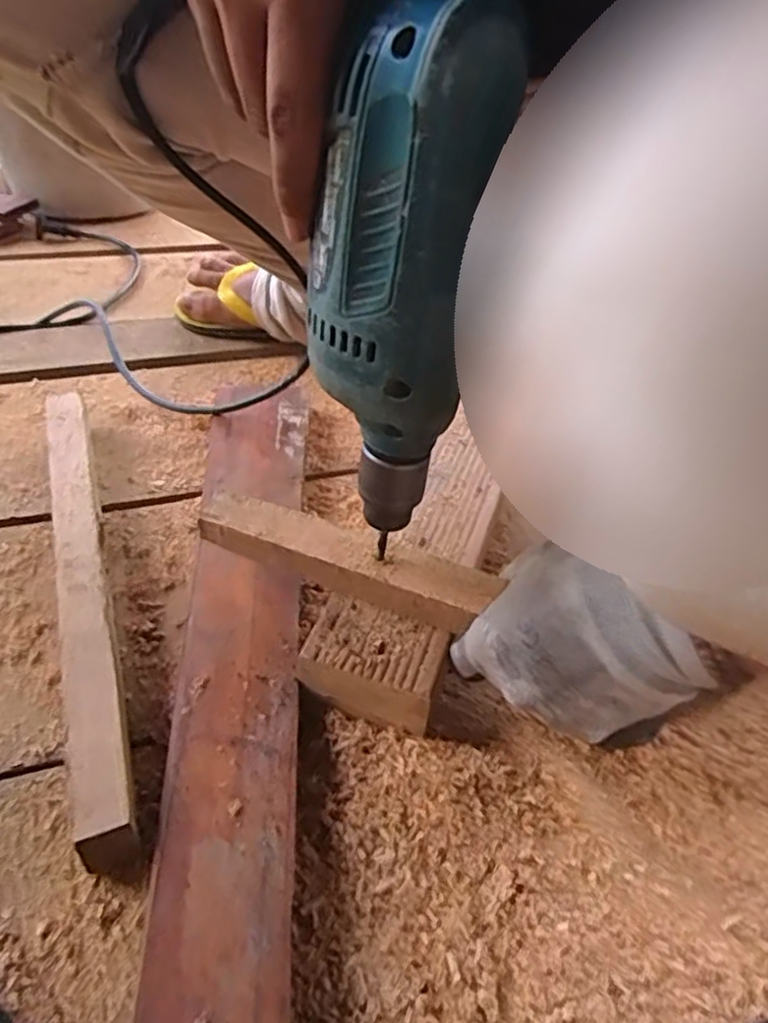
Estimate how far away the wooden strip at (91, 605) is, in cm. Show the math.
Edge pixels: (64, 393), (109, 872)
Physical size ≈ 28.8 cm
Size in pixels = √((109 - 64)² + (872 - 393)²) = 481 px
Focal length ≈ 690 px
Distance = focal length · physical size / size in pixels = 690 · 28.8 / 481 = 41.3 cm
